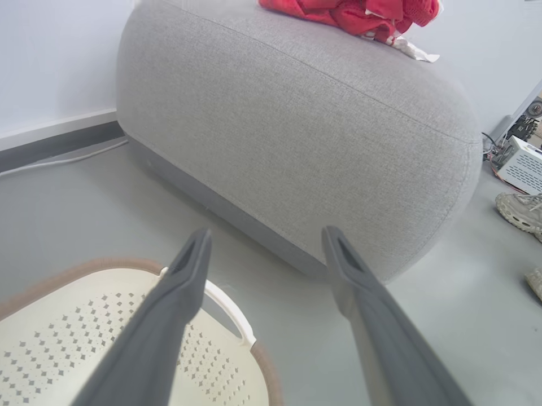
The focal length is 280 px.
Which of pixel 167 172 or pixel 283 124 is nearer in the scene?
pixel 283 124

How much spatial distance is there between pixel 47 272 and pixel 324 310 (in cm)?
44.4

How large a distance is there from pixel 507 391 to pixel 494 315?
164 millimetres

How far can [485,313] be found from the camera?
1.818 ft

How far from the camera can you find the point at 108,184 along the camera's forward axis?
1.780 feet

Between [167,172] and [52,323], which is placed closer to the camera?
[52,323]

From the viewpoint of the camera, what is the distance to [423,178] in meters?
0.297

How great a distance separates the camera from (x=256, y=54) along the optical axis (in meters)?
0.335

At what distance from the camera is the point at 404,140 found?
0.295m

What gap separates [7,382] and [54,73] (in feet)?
1.655

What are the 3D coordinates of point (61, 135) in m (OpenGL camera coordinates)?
(-0.431, 0.139, -0.559)

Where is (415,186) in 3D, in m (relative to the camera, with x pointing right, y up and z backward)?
(0.159, 0.018, -0.300)

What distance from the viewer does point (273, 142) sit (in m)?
0.347

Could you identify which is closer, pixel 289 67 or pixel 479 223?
pixel 289 67

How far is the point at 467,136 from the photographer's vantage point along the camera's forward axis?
0.969 ft

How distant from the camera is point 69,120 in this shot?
0.560 metres

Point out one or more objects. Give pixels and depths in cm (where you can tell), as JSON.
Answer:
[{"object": "grey seat", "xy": [305, 130], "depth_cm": 32.4}, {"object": "white box", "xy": [537, 168], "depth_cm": 111.1}, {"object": "basket", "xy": [22, 349], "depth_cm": 23.5}, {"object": "white cable", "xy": [17, 170]}]

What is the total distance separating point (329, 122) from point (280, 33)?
0.138m
